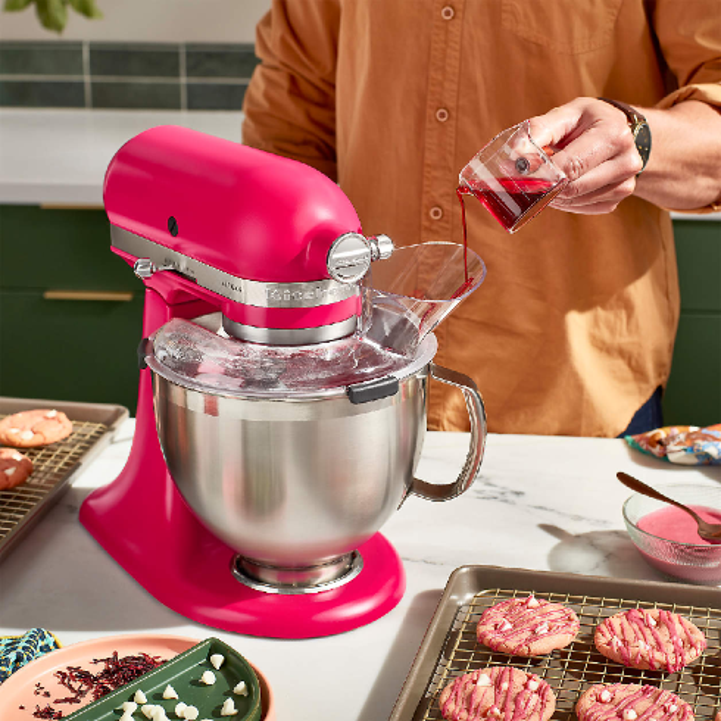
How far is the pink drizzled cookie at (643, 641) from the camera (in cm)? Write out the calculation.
Endpoints: (594, 631), (706, 646)
Physical size ≈ 9.1 cm
Size in the image = √((706 - 594)² + (646 - 631)²) = 113 px
Focal length ≈ 950 px
Distance = focal length · physical size / size in the image = 950 · 9.1 / 113 = 76.5 cm
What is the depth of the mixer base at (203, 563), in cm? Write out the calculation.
Endpoints: (86, 496), (385, 615)
Physical size ≈ 29.4 cm
Size in the image = √((385 - 86)² + (615 - 496)²) = 322 px
Distance = focal length · physical size / size in the image = 950 · 29.4 / 322 = 86.7 cm
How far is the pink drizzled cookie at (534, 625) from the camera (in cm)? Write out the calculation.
Endpoints: (477, 639), (579, 619)
Physical size ≈ 8.6 cm
Size in the image = √((579 - 477)² + (639 - 619)²) = 104 px
Distance = focal length · physical size / size in the image = 950 · 8.6 / 104 = 78.6 cm
